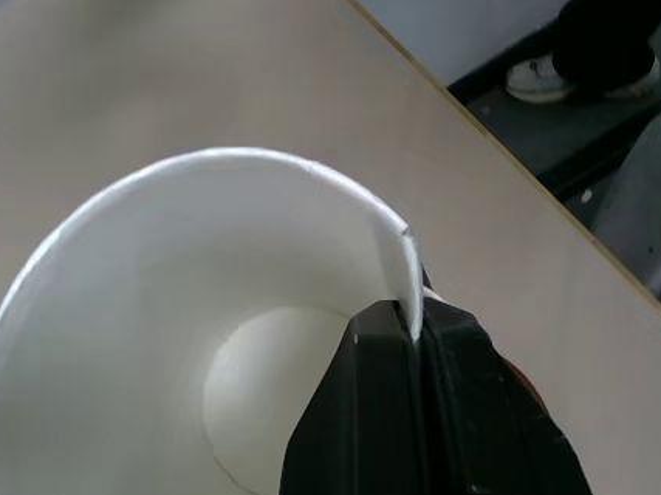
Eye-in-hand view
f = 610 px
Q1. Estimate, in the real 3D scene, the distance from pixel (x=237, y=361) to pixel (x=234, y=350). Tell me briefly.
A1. I get 0.003m.

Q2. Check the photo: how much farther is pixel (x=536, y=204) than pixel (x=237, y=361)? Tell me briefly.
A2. It's 0.153m deeper.

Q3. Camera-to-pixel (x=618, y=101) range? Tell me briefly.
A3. Approximately 1.103m.

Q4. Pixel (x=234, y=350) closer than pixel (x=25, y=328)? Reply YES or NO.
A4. NO

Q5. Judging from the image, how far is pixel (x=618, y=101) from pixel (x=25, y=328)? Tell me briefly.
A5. Approximately 1.190m.

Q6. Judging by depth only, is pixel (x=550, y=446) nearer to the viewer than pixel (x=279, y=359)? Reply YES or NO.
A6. YES

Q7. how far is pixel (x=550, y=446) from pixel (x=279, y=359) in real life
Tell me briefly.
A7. 0.092m or so.

